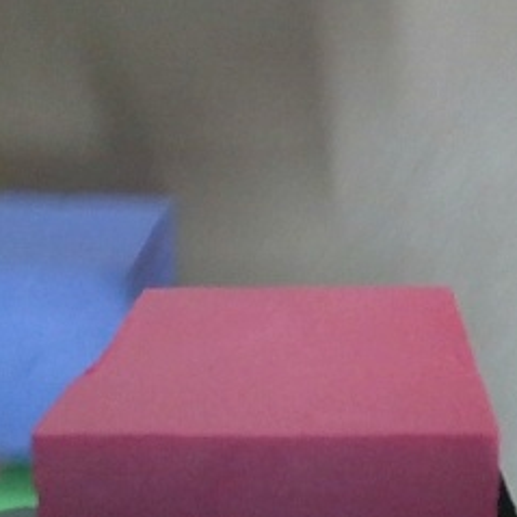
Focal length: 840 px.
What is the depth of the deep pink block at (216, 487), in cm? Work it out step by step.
True size ≈ 5.9 cm
Endpoints: (37, 487), (498, 487)
Size in pixels = 498 − 37 = 461 px
Distance from the camera = focal length × true size / size in pixels = 840 × 5.9 / 461 = 10.8 cm
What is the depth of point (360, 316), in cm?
14.4
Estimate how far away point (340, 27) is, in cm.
26.2
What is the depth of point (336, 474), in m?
0.11
